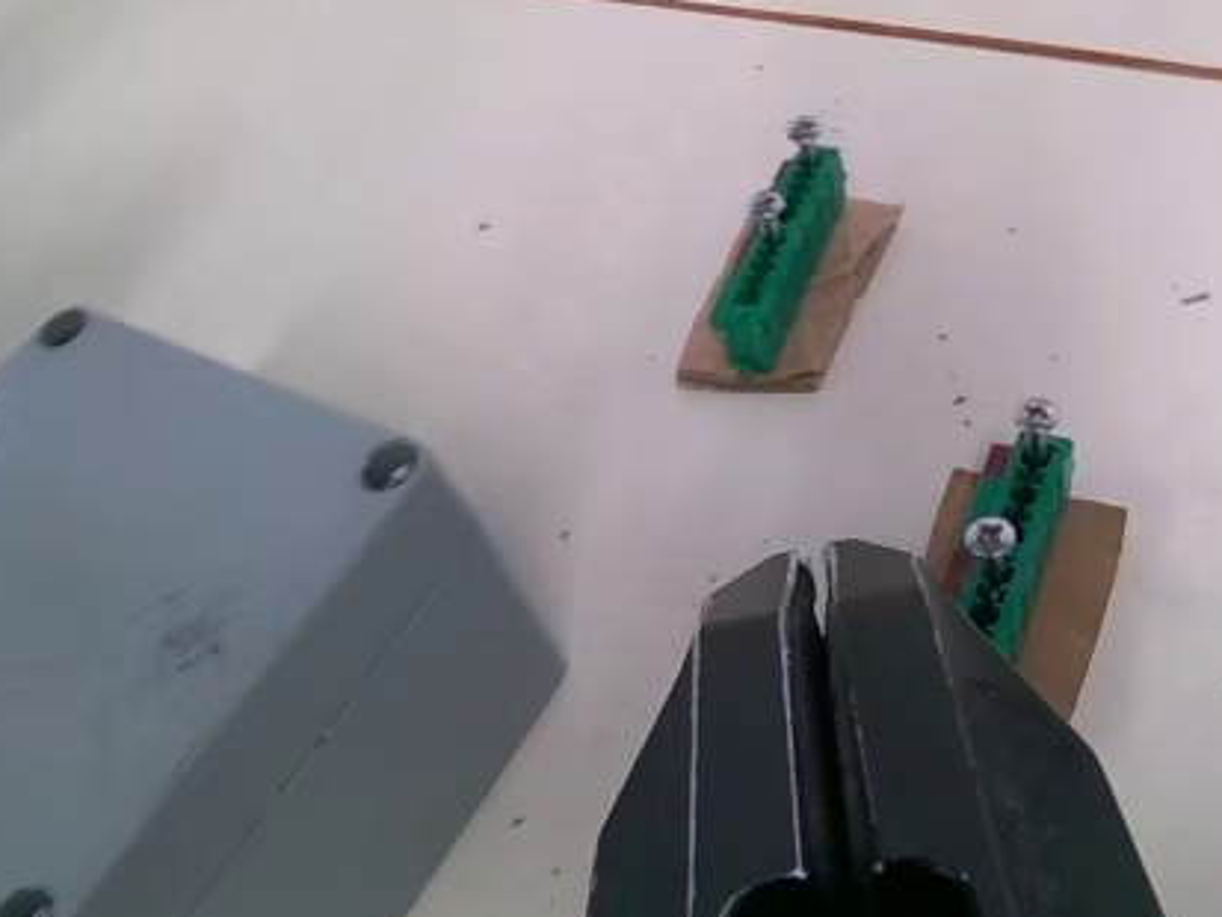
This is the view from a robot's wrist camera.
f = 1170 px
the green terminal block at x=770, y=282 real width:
13 mm
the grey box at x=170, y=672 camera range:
122 mm
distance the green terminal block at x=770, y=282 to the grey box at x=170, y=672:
114 mm
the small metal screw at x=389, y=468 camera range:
137 mm
